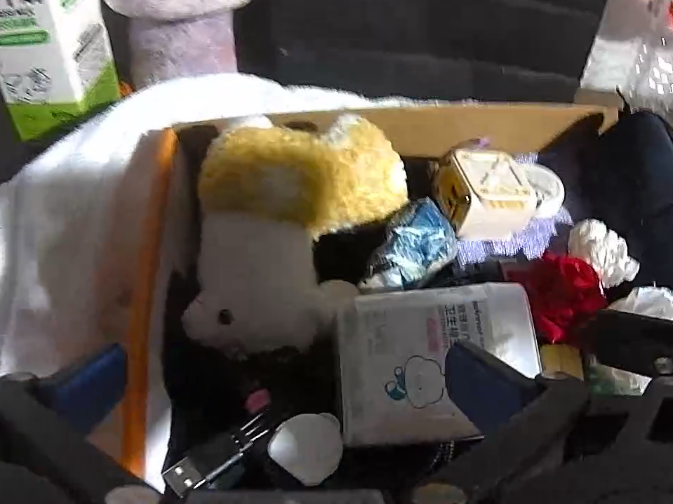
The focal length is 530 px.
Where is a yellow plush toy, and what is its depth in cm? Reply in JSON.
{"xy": [276, 189], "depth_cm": 22.8}
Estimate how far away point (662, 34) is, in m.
0.402
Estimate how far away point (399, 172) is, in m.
0.250
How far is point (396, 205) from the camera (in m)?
0.248
